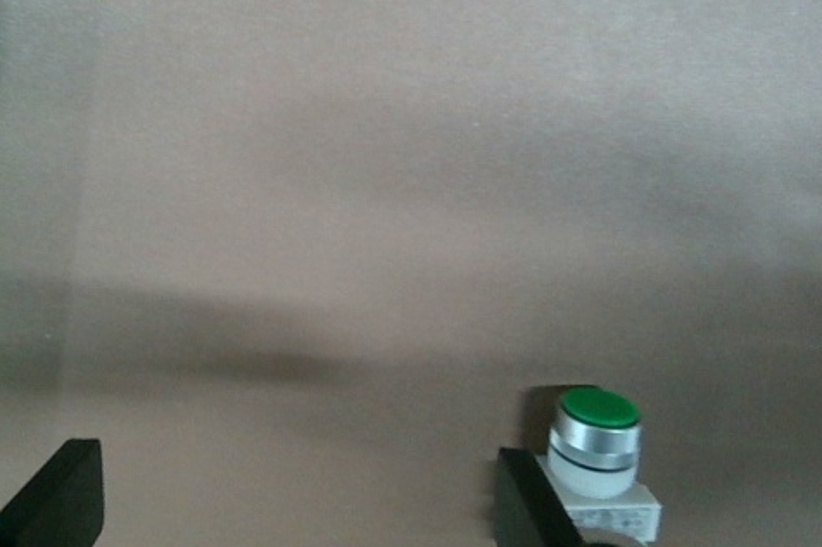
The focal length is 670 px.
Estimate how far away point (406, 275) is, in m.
0.22
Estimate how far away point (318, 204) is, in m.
0.21
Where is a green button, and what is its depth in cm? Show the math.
Pixel: (600, 408)
Edges: (562, 398), (637, 417)
Span in pixels = sqrt((637 - 562)**2 + (417 - 398)**2) = 77 px
Physical span ~ 2.4 cm
Depth = focal length * physical span / span in pixels = 670 * 2.4 / 77 = 20.9 cm
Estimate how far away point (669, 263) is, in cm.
22.4
